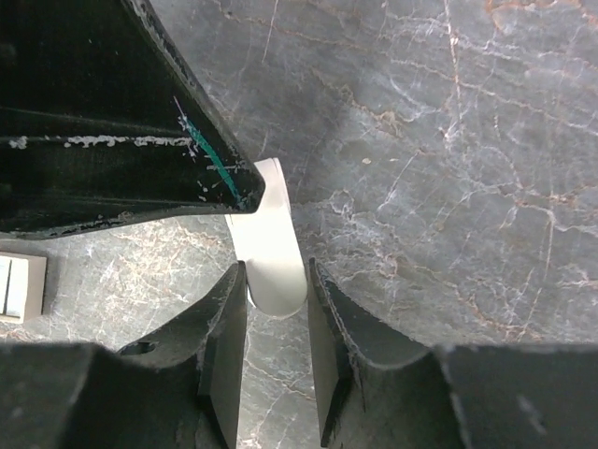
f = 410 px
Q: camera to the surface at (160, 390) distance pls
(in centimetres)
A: 4.6 cm
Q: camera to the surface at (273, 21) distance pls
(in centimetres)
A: 19.0 cm
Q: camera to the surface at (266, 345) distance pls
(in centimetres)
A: 18.5 cm
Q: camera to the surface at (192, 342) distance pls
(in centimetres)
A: 7.7 cm
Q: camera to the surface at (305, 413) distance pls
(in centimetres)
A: 18.4 cm
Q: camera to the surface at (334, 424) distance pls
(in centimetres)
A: 7.7 cm
